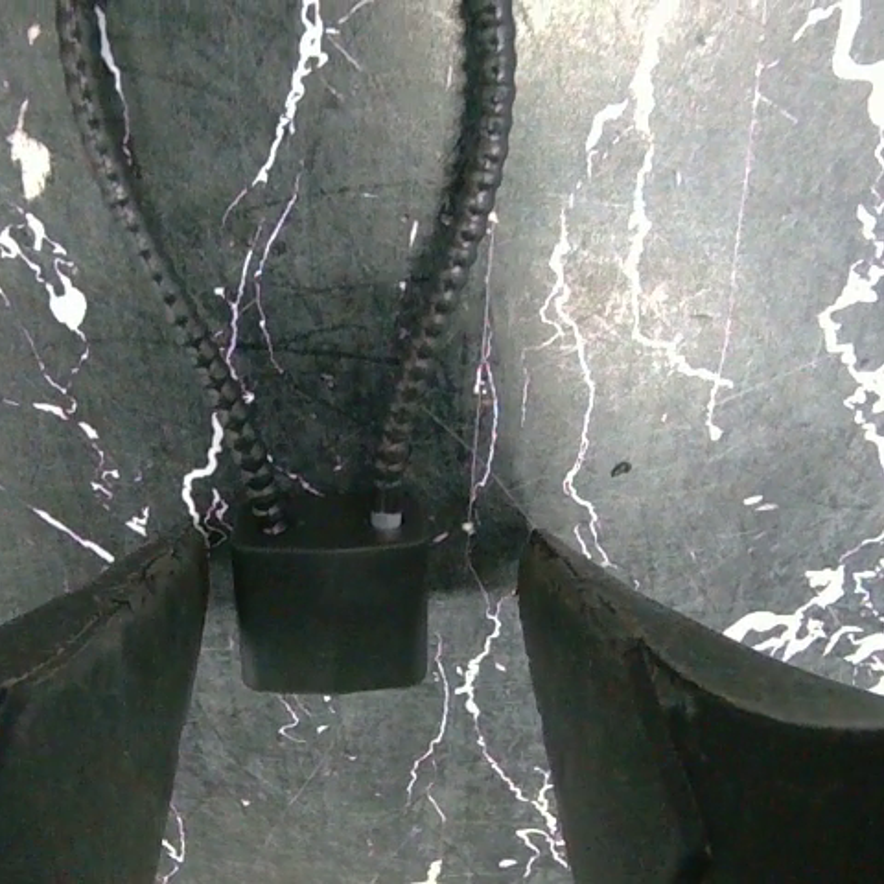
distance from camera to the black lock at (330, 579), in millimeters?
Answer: 132
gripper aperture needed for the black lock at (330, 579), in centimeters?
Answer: 3.3
